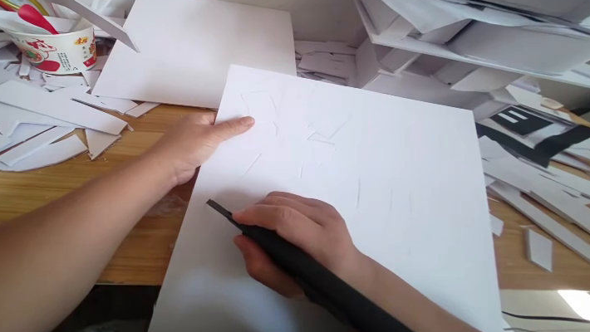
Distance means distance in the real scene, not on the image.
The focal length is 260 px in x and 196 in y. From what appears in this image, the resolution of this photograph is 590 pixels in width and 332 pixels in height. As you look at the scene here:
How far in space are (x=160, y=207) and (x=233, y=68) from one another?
0.700ft

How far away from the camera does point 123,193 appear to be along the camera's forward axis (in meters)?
0.194

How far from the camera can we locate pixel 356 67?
21.23 inches

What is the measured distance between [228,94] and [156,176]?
0.431 ft

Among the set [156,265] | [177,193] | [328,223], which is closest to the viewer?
[328,223]

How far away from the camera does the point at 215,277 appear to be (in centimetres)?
24.8

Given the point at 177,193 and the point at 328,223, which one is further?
the point at 177,193

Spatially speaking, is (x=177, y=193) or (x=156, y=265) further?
(x=177, y=193)

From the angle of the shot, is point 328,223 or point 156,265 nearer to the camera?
point 328,223

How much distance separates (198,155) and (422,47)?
0.364m

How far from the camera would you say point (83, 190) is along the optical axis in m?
0.184

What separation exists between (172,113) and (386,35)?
1.091 ft

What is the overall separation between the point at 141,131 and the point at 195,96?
10.9 centimetres

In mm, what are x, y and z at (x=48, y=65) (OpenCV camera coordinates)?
(-364, -188, 275)

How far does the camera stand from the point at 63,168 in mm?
241

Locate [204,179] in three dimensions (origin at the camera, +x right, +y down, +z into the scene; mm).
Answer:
(-85, 18, 245)

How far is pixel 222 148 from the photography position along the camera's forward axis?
0.833ft

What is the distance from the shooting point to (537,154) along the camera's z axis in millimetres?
546

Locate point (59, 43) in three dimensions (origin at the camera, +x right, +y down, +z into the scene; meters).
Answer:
(-0.318, -0.213, 0.246)

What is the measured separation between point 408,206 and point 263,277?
0.623ft

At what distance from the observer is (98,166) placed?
0.257 meters

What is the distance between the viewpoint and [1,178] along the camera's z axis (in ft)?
0.693

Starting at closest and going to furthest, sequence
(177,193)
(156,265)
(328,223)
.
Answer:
(328,223)
(156,265)
(177,193)
